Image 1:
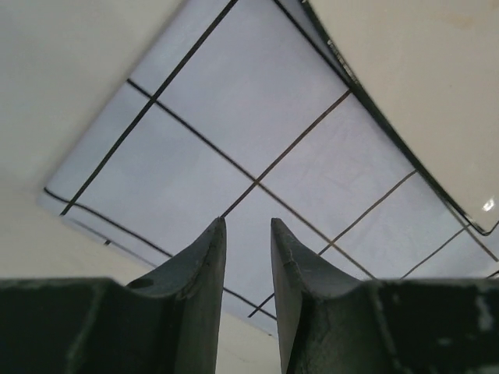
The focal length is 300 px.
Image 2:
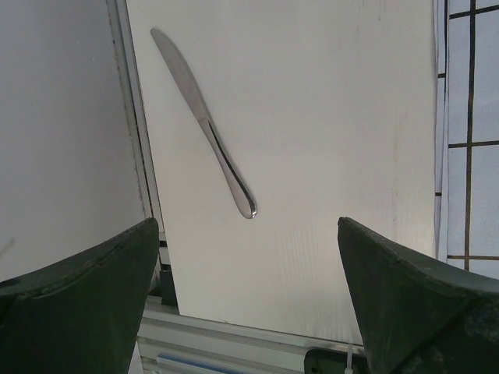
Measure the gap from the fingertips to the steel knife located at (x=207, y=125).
around 0.149 m

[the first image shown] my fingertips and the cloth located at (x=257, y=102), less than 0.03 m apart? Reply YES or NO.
NO

